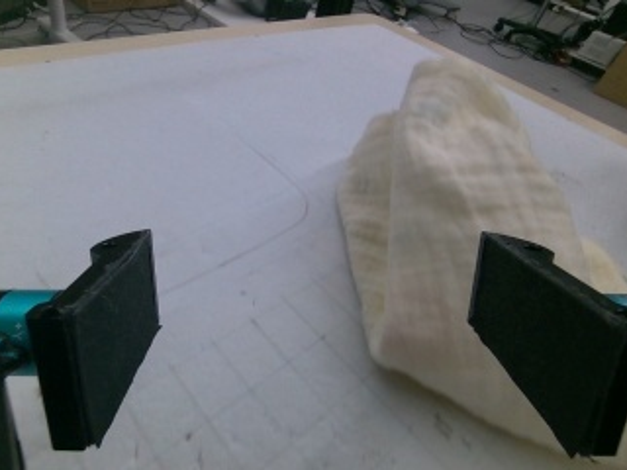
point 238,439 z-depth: 15 centimetres
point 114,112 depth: 27 centimetres
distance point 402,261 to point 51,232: 16 centimetres
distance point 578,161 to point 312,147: 24 centimetres
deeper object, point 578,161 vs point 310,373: Point 578,161
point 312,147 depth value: 29 centimetres
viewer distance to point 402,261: 18 centimetres
